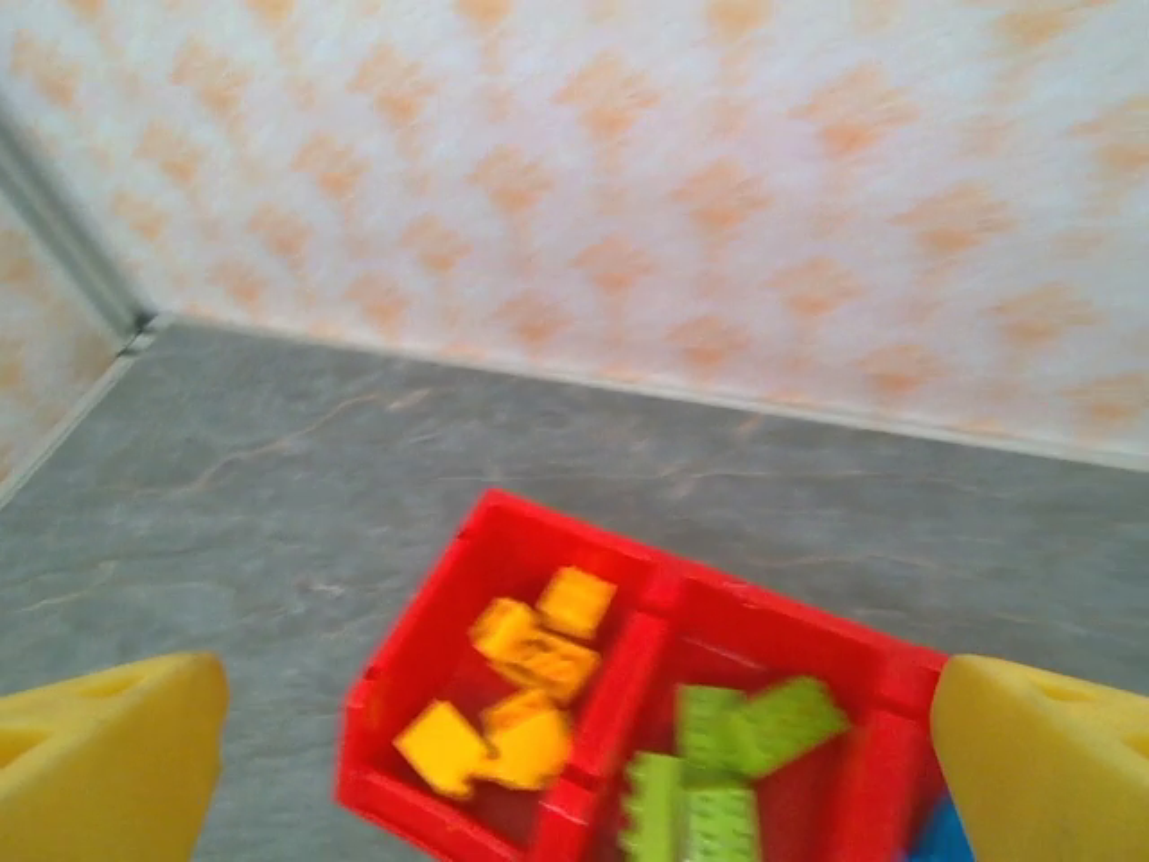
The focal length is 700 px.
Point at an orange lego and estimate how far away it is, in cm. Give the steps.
Location: (577, 600)
Edge pixels: (545, 588), (601, 616)
Apparent span = sqrt((601 - 545)**2 + (616 - 588)**2) = 63 px
Real span ~ 3.7 cm
Depth = focal length * real span / apparent span = 700 * 3.7 / 63 = 41.1 cm
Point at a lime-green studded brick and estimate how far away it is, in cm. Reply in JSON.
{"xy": [783, 722], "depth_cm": 36.4}
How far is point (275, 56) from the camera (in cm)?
45.8
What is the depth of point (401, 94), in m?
0.455
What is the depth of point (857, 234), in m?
0.444
